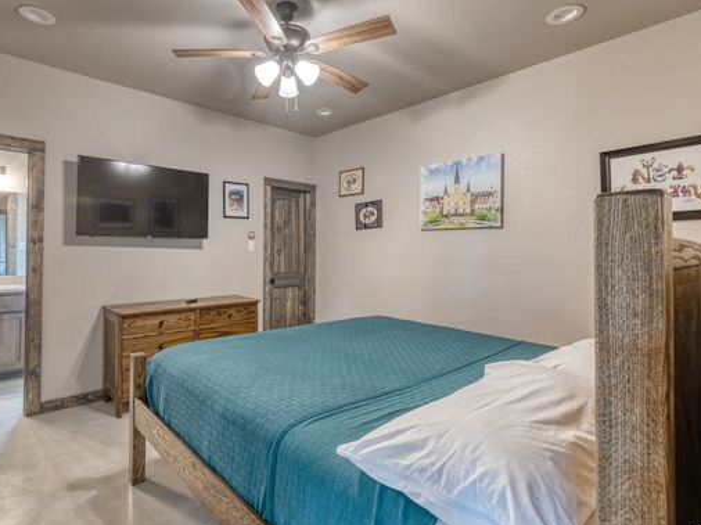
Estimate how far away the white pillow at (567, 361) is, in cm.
157.8
